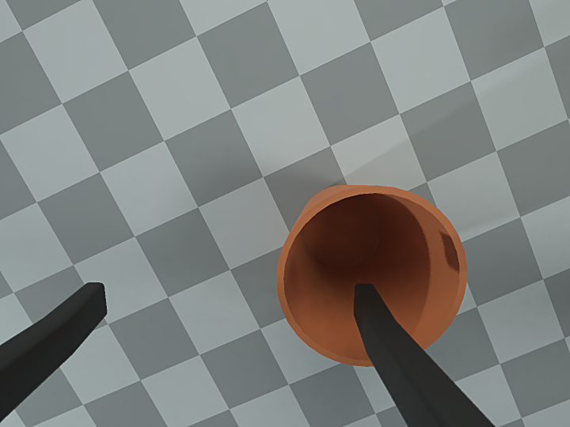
Distance (the cup at pixel [374, 253], the spot at pixel [457, 122]): 9.3 centimeters
the spot at pixel [457, 122] observed depth: 25.3 centimeters
the spot at pixel [112, 326] distance from viewpoint: 27.9 centimeters
the spot at pixel [202, 299] depth estimate: 27.5 centimeters
the cup at pixel [374, 253] distance from lens: 26.3 centimeters
direct distance the spot at pixel [413, 186]–the spot at pixel [367, 220]: 3.5 centimeters
